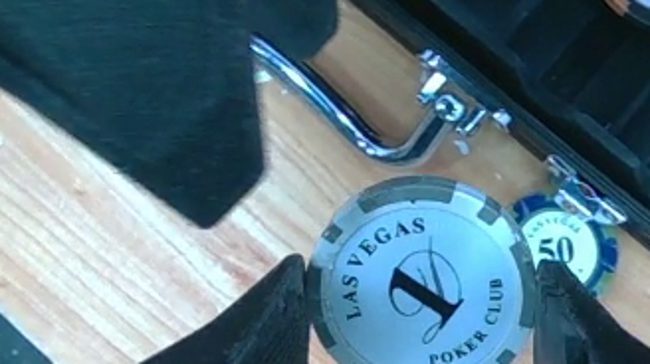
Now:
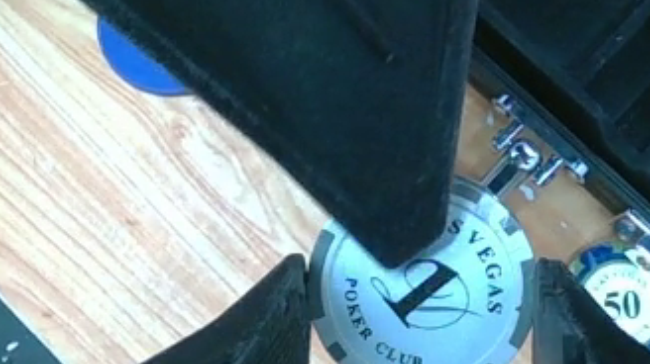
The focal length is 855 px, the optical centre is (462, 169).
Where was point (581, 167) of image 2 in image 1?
[504, 116]
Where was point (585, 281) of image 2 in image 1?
[519, 229]
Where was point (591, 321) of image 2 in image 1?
on the gripper
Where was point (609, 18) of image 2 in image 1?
out of view
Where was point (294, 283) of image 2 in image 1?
on the gripper
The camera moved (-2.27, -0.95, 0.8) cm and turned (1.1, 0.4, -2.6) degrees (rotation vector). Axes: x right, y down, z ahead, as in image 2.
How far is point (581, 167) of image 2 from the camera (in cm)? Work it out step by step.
In image 1: (504, 116)
Lens distortion: small
Corrected for the turn = (504, 116) rotated by (-1.1, -0.4, 2.6) degrees = (500, 134)
Shift in x = 500 - 581 = -81 px
Pixels from centre = 500 - 462 = 38 px
Depth = (focal length * move right - pixels from centre * move ahead) / shift = (855 * (-2.27) - 38 * 0.8) / (-81) = (-1940.85 - 30.4) / (-81) = -1971.25 / (-81) = 24.3 cm
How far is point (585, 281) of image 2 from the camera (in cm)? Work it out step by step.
In image 1: (519, 229)
Lens distortion: small
Corrected for the turn = (519, 229) rotated by (-1.1, -0.4, 2.6) degrees = (510, 248)
Shift in x = 510 - 585 = -75 px
Pixels from centre = 510 - 462 = 48 px
Depth = (focal length * move right - pixels from centre * move ahead) / shift = (855 * (-2.27) - 48 * 0.8) / (-75) = (-1940.85 - 38.4) / (-75) = -1979.25 / (-75) = 26.4 cm
